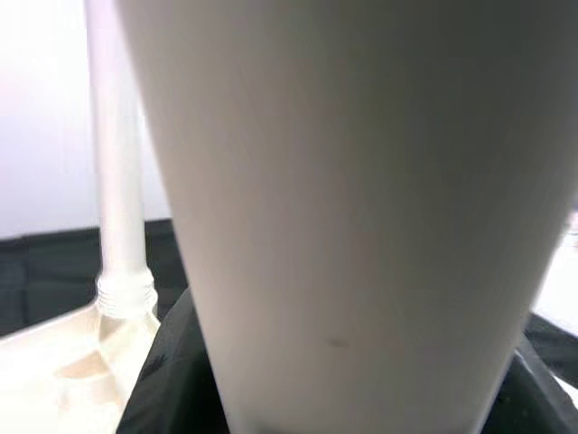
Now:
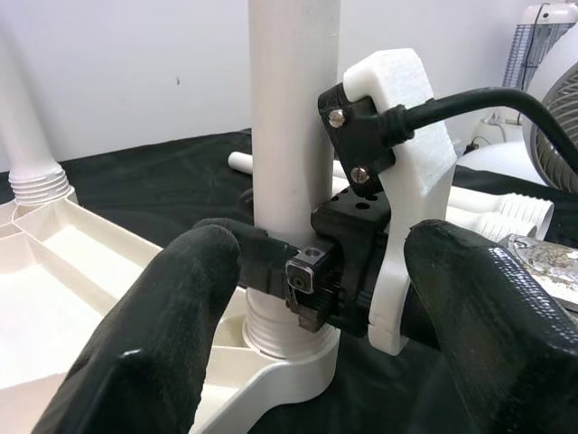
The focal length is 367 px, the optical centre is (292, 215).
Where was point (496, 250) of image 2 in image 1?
on the gripper
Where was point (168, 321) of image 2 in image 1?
on the gripper
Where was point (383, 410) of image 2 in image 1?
out of view
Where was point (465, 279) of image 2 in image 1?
on the gripper
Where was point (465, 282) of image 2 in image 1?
on the gripper
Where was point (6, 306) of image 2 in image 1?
out of view
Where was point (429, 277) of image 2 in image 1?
on the gripper
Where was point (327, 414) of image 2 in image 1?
out of view
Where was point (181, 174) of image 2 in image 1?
hidden
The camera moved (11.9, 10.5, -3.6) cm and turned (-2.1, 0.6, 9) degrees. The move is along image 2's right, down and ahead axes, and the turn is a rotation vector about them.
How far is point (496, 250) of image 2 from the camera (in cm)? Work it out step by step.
Match in image 1: it moves with the camera, so can't triangulate
Depth ~ 7.3 cm
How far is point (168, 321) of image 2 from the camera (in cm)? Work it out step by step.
Match in image 1: it moves with the camera, so can't triangulate
Depth ~ 6.0 cm
